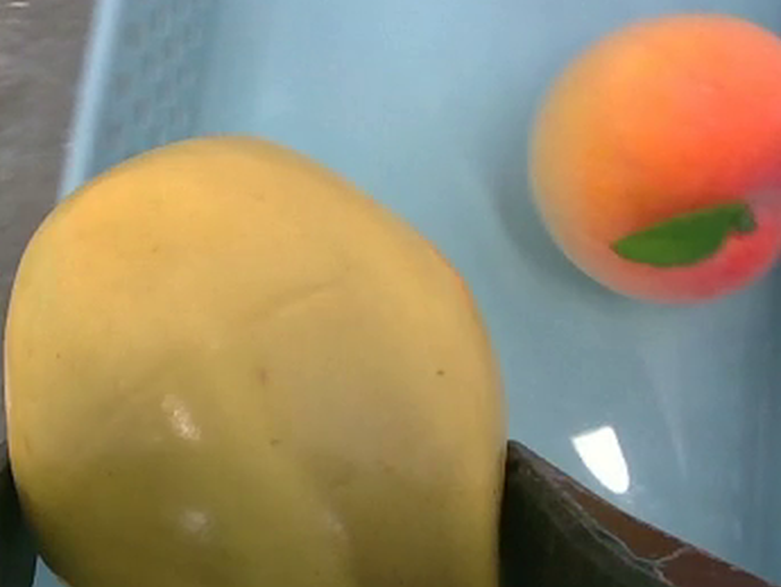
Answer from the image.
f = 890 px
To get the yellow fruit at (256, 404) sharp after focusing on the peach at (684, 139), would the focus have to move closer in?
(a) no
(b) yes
(b) yes
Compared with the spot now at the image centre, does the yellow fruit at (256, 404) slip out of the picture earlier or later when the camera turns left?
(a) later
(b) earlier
(a) later
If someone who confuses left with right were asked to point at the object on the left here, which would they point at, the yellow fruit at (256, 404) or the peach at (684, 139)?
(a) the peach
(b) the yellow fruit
(a) the peach
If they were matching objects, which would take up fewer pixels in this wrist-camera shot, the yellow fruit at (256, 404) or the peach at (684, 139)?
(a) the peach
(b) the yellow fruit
(a) the peach
